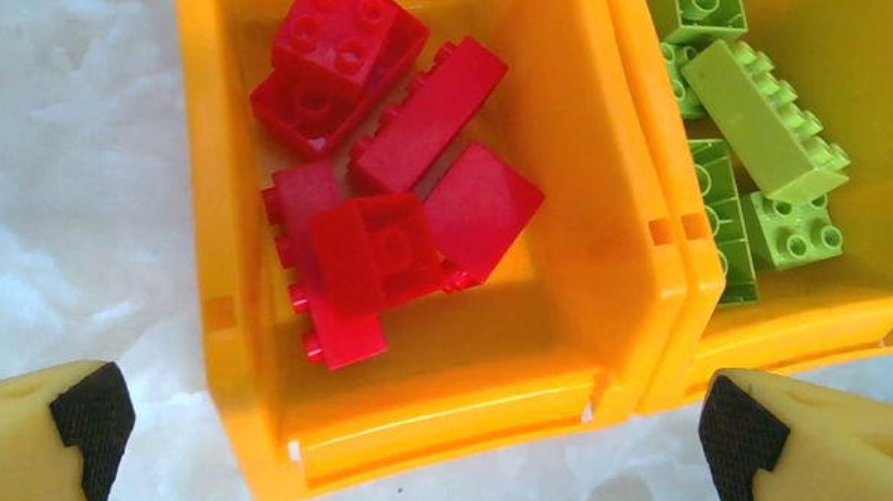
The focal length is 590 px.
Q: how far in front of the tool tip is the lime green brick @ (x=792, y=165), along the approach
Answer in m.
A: The lime green brick @ (x=792, y=165) is 0.115 meters ahead.
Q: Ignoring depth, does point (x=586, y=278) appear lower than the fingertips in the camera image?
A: No.
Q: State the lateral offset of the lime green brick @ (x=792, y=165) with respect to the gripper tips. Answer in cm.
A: About 13.2 centimeters to the right, I think.
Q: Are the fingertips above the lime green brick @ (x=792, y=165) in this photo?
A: No.
